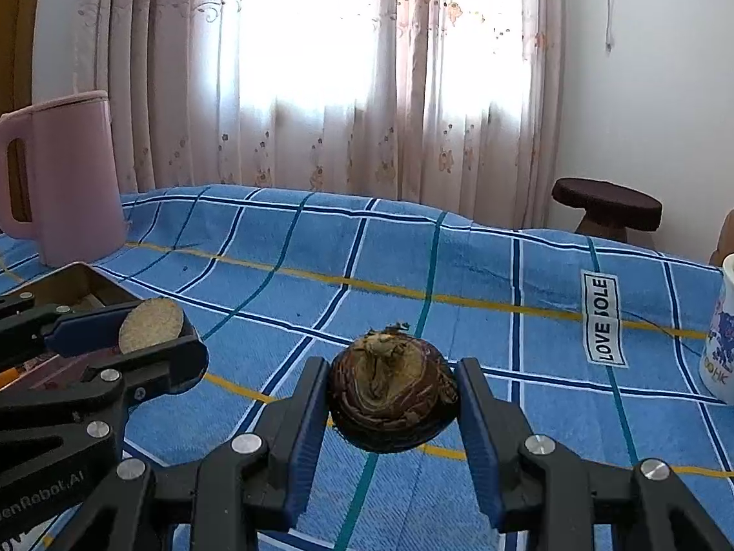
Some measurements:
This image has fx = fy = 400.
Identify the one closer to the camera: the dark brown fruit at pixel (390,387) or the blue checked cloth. the dark brown fruit
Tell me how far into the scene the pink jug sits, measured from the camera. approx. 37.9 centimetres
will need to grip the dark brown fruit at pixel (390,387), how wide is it approx. 3.6 centimetres
